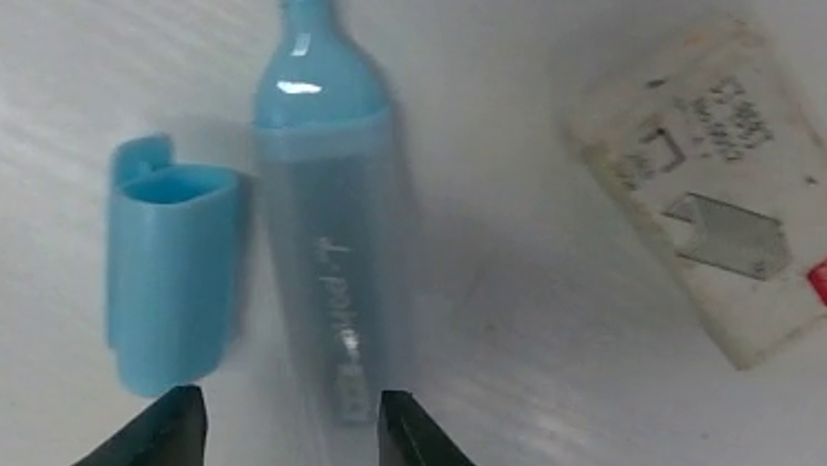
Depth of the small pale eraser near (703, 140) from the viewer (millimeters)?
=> I'd estimate 136 mm.
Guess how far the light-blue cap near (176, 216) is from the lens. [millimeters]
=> The camera is 144 mm from the light-blue cap near (176, 216).
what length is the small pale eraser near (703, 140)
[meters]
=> Roughly 0.054 m at its longest.
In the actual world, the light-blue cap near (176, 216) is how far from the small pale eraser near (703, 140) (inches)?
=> About 3.4 in.
